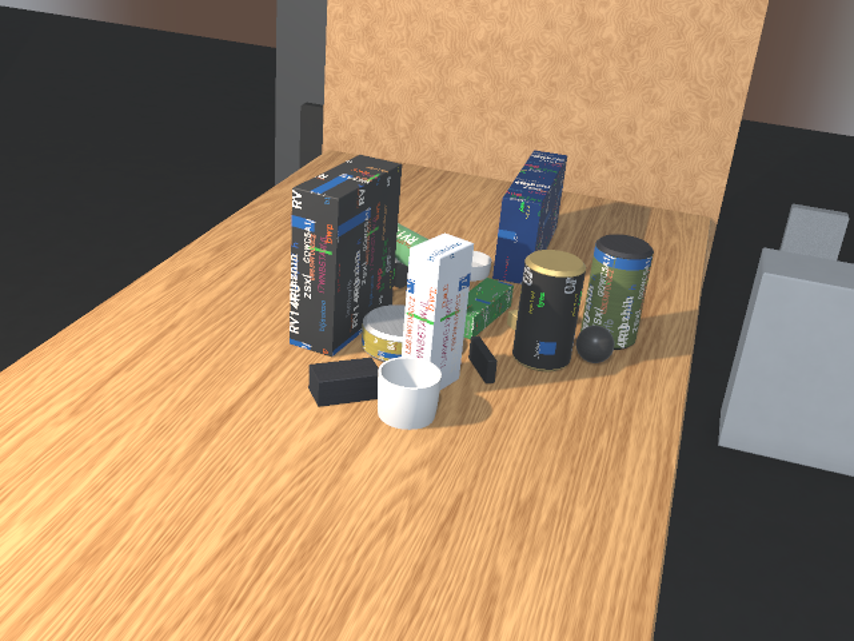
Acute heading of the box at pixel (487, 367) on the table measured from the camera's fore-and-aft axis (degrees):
19
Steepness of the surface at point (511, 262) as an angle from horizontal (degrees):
90
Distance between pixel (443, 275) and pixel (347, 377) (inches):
5.5
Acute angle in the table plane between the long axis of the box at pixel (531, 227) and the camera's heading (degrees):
13
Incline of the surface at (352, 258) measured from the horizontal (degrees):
90
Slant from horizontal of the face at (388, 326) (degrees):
0
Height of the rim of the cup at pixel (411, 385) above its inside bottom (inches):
1.8
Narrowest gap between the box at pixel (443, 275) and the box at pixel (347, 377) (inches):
1.0
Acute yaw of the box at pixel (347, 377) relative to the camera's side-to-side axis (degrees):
21
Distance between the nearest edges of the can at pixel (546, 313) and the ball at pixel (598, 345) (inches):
0.2
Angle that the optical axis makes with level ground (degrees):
27
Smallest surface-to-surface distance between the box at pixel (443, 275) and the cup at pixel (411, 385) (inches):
0.2
